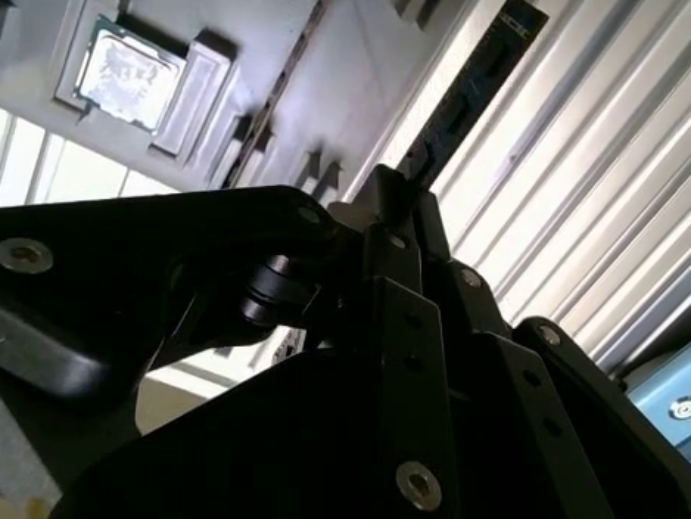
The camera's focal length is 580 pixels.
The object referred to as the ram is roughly 50 mm long.
